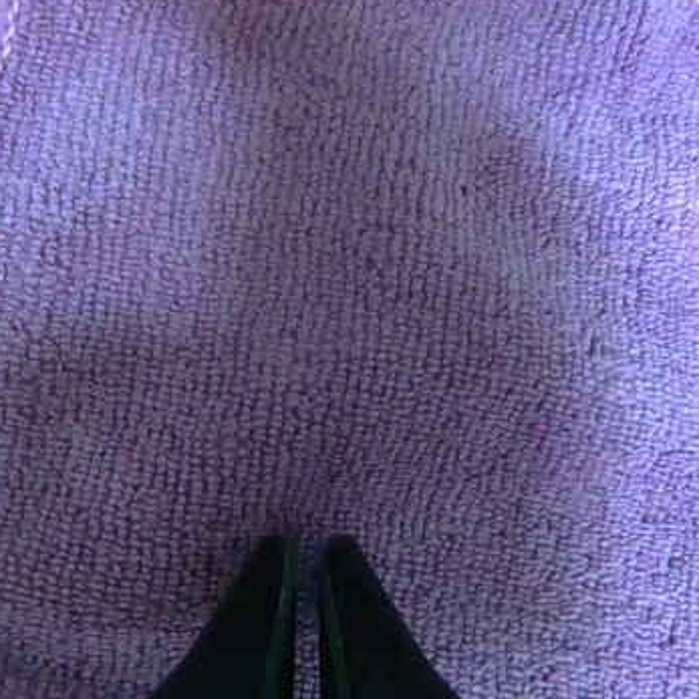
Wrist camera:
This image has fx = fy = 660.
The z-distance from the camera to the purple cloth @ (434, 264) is 10.2cm.
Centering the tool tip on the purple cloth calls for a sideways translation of 2.1cm to the right.
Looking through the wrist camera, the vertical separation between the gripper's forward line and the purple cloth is 3.7cm up.
